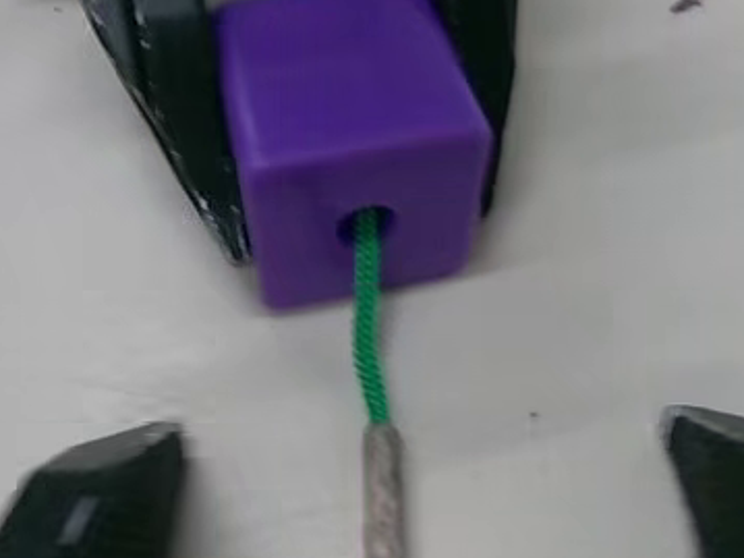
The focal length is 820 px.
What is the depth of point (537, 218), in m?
0.119
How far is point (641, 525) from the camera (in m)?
0.098
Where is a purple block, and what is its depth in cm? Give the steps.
Location: (351, 108)
Endpoints: (237, 160), (481, 112)
Apparent size = √((481 - 237)² + (160 - 112)²) = 249 px
True size ≈ 2.9 cm
Depth = focal length · true size / apparent size = 820 · 2.9 / 249 = 9.6 cm
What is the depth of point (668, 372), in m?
0.107
